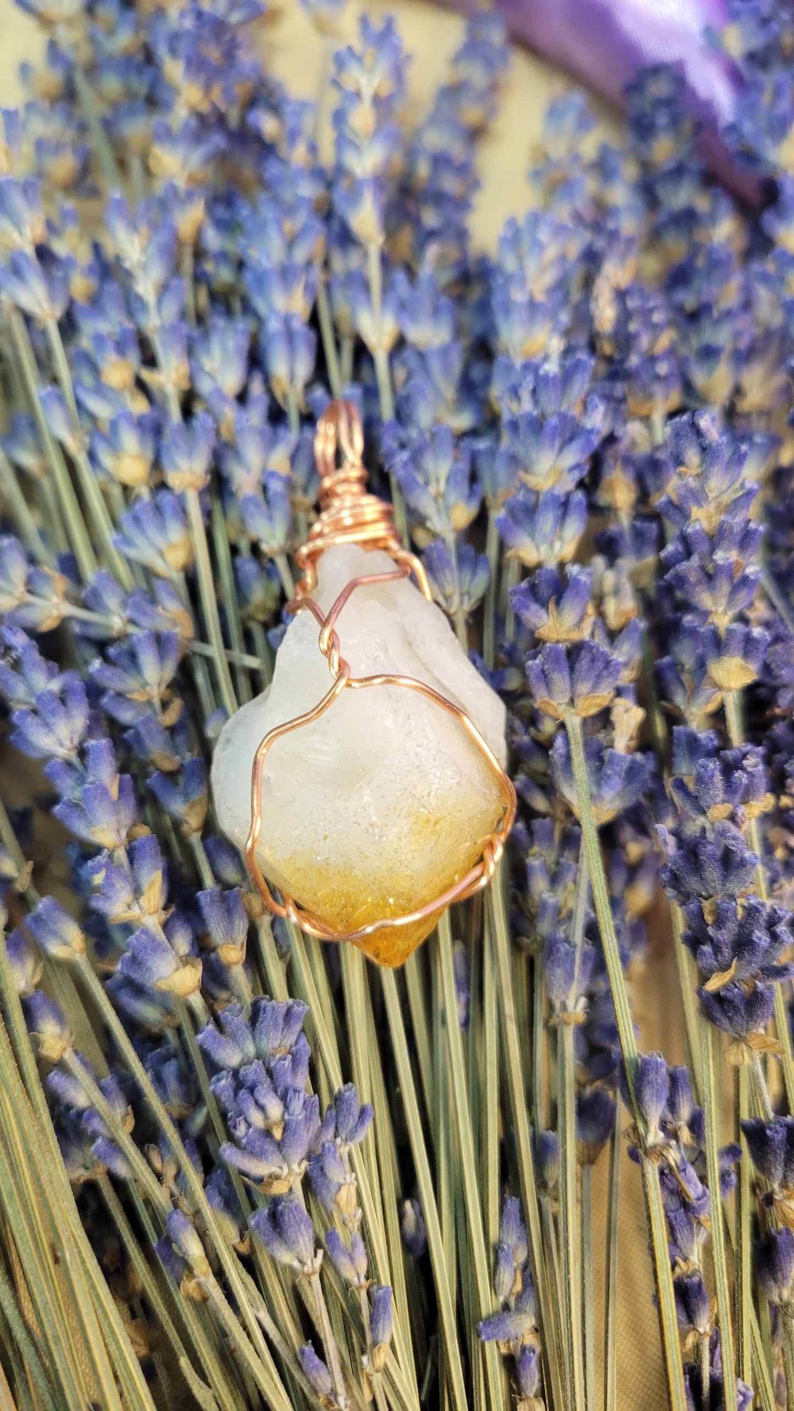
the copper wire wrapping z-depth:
0.115 m
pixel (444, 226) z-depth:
0.140 m
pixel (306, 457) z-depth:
0.126 m
